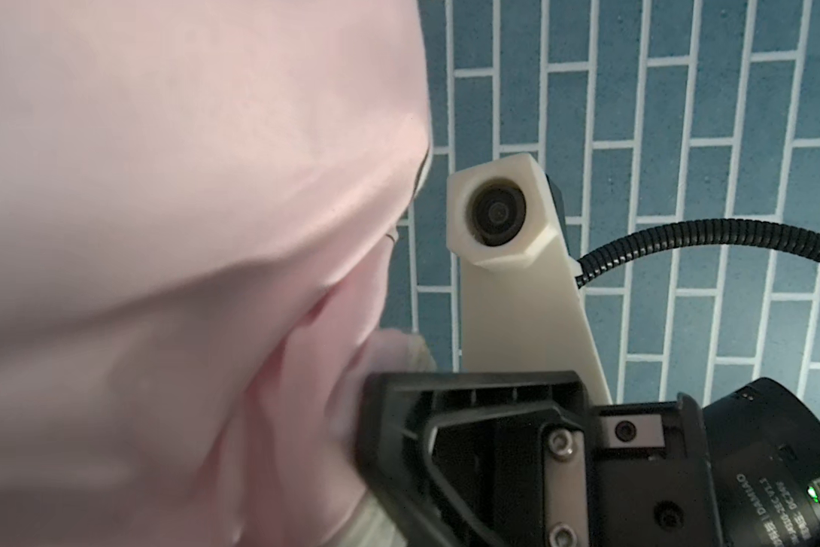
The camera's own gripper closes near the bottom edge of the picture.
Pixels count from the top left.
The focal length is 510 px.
Which direction along each gripper axis, and how far, to get the fingertips on the fabric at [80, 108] in centimeters?
Looks like 3.5 cm left, 7.8 cm up and 1.3 cm back.
